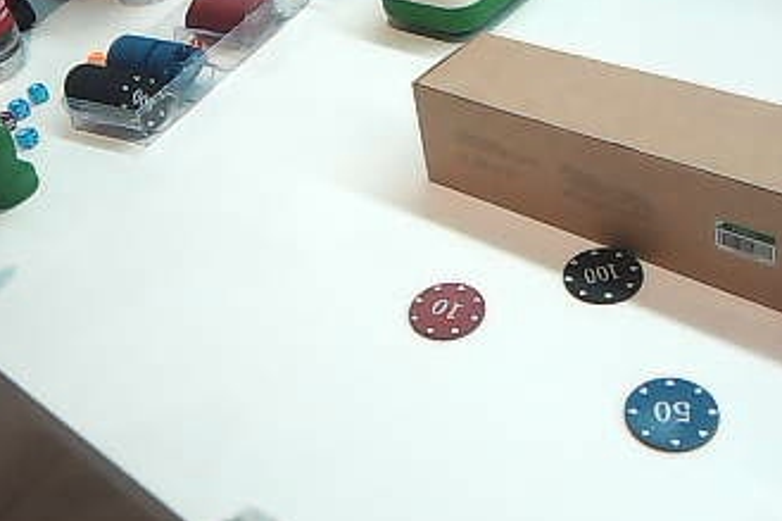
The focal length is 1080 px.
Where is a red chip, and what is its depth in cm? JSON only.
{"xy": [448, 308], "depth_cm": 54.1}
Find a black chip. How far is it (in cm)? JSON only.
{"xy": [602, 277], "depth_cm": 53.6}
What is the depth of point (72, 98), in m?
0.746
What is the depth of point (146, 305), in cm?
58.9
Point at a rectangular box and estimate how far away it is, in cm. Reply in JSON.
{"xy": [716, 170], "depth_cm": 48.6}
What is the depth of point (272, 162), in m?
0.679
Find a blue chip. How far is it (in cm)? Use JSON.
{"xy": [669, 415], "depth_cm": 45.9}
